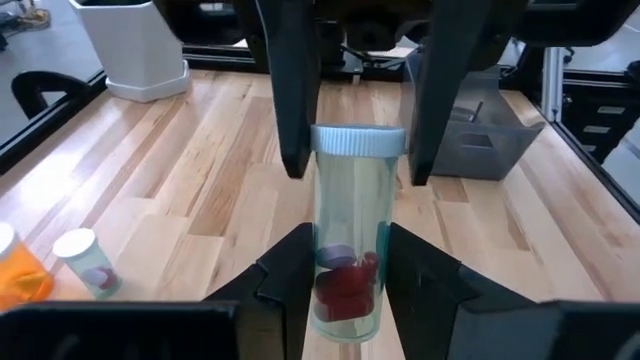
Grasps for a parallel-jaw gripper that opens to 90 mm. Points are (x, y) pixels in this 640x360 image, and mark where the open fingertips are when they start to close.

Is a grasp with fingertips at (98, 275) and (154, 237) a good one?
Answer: No

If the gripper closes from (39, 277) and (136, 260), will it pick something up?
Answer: Yes

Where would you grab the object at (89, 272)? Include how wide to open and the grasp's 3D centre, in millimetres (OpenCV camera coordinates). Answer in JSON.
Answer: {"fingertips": [[58, 284], [121, 245]], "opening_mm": 49, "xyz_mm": [-188, 66, 262]}

